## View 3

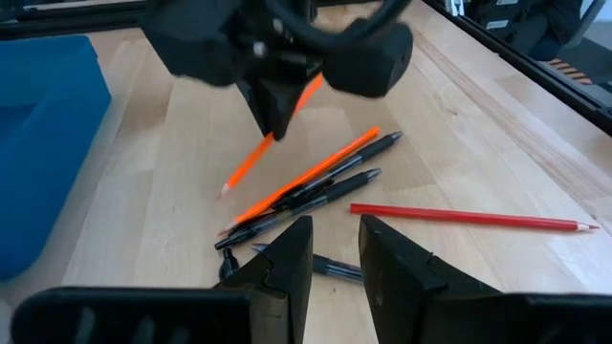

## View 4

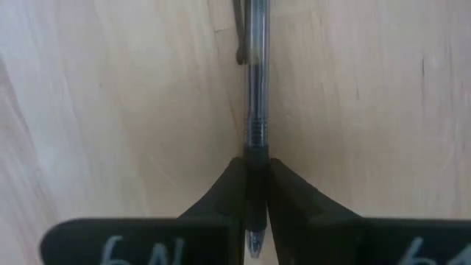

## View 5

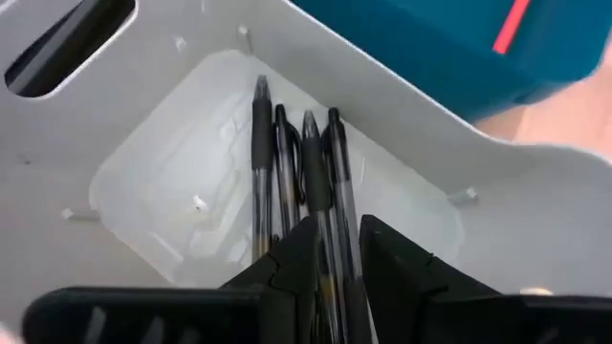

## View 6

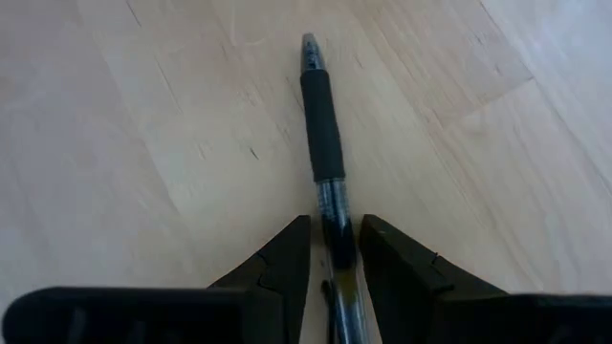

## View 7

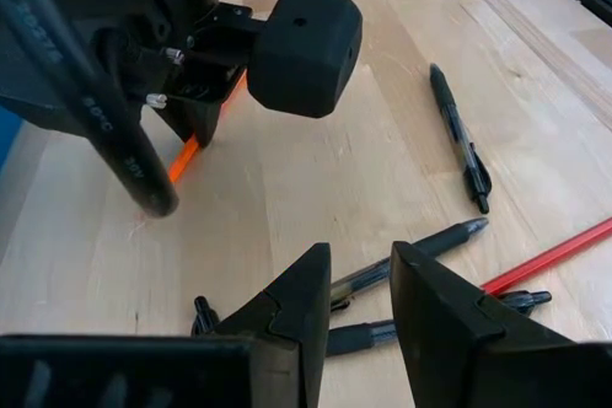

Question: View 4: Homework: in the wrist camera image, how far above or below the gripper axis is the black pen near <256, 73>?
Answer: You need 4.6 cm up.

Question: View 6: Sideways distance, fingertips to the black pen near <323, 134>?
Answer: For the black pen near <323, 134>: 0.6 cm left.

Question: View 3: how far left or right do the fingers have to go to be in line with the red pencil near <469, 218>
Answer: Something like 10.7 cm right.

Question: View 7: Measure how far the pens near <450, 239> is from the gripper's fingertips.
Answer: Estimated at 10.9 cm.

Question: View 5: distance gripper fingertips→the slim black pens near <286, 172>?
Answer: I estimate 5.8 cm.

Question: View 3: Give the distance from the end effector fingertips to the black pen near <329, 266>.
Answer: approx 10.0 cm

